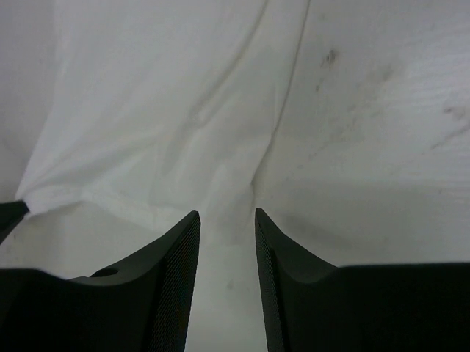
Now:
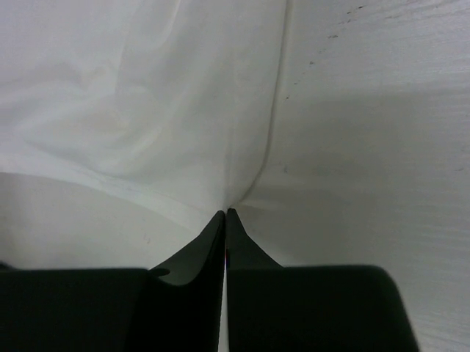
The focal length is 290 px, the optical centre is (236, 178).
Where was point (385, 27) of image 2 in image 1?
[327, 168]
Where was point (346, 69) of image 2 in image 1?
[306, 186]
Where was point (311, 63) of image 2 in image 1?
[286, 179]
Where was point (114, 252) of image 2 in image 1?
hidden
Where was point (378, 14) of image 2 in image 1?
[324, 160]
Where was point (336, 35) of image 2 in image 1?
[301, 167]
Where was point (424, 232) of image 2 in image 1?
hidden
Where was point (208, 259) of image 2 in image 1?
on the gripper
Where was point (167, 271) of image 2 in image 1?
on the gripper
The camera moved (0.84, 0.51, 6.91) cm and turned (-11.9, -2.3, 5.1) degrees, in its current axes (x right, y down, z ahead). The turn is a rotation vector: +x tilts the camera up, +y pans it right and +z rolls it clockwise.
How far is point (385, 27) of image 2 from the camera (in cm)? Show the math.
In image 1: (327, 168)
Lens distortion: small
Corrected for the turn = (327, 168) rotated by (11.9, 2.3, -5.1) degrees = (339, 97)
Parallax in y = 97 - 27 = 70 px
Pixels from centre = 97 - 178 = -81 px
Depth = (focal length * move down - pixels from centre * move ahead) / parallax = (290 * 0.51 - (-81) * 6.91) / 70 = (147.9 - (-559.71)) / 70 = 707.61 / 70 = 10.1 cm
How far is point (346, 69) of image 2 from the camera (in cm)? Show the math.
In image 1: (306, 186)
Lens distortion: small
Corrected for the turn = (306, 186) rotated by (11.9, 2.3, -5.1) degrees = (318, 118)
Parallax in y = 118 - 69 = 49 px
Pixels from centre = 118 - 178 = -60 px
Depth = (focal length * move down - pixels from centre * move ahead) / parallax = (290 * 0.51 - (-60) * 6.91) / 49 = (147.9 - (-414.6)) / 49 = 562.5 / 49 = 11.5 cm
